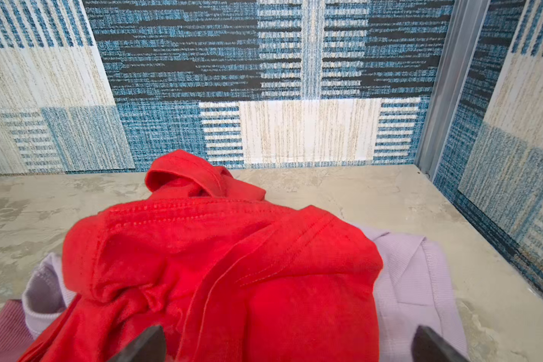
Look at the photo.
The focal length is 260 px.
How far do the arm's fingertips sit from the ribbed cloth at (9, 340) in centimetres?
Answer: 24.2 cm
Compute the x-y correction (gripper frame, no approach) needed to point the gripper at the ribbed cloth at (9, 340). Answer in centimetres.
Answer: left 21.2 cm, then down 9.2 cm
